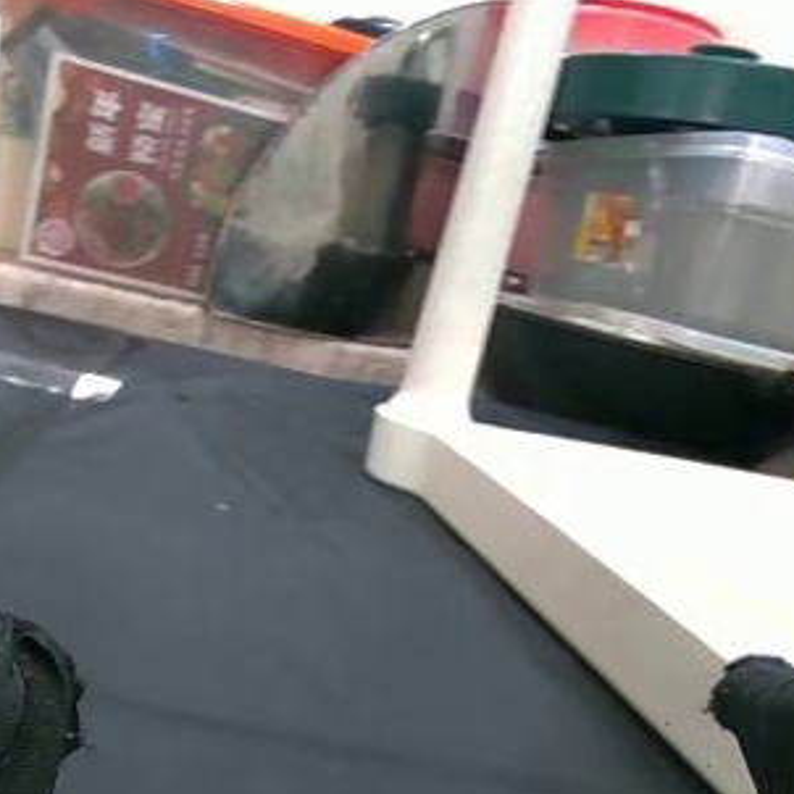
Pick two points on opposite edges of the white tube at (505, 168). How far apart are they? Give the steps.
Actual size ≈ 3.3 cm
Edges: (466, 158), (530, 175)
Apparent size = √((530 − 466)² + (175 − 158)²) = 66 px
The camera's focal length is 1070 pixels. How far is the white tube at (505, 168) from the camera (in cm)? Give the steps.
Distance = focal length × actual size ÷ apparent size = 1070 × 3.3 ÷ 66 = 53.5 cm
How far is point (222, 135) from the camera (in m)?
1.017
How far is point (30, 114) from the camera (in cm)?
99.8
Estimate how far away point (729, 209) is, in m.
0.759
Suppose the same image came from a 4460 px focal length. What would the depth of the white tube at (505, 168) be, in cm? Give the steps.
Distance = focal length × actual size ÷ apparent size = 4460 × 3.3 ÷ 66 = 223.0 cm
